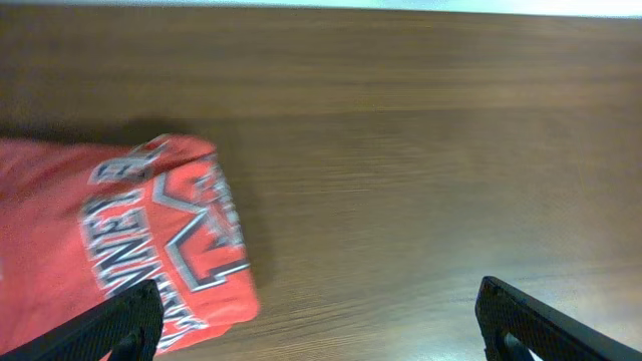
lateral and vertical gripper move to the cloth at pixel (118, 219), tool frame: 17.7 cm left, 8.2 cm down.
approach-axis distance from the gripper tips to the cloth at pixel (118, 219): 16.7 cm.
